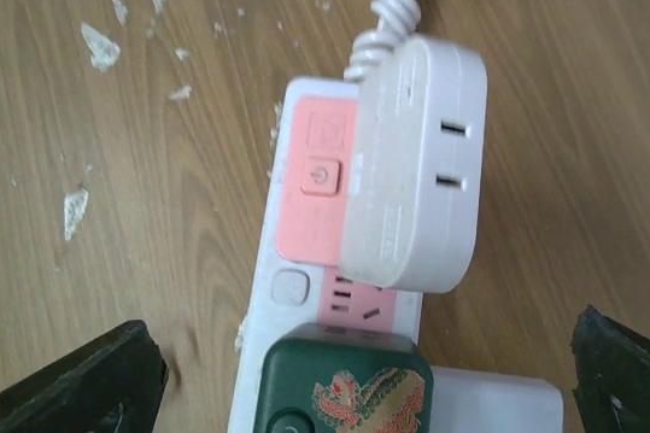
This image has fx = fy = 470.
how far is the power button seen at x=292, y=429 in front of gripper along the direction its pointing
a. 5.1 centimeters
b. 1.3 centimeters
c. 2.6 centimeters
c.
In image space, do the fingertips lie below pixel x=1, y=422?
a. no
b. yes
a.
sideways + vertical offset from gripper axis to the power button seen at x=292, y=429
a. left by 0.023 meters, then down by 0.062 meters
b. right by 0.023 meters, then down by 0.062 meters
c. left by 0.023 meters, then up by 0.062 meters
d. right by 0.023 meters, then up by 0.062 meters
a.
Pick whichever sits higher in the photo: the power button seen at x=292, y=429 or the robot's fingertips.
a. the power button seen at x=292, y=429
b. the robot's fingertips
b.
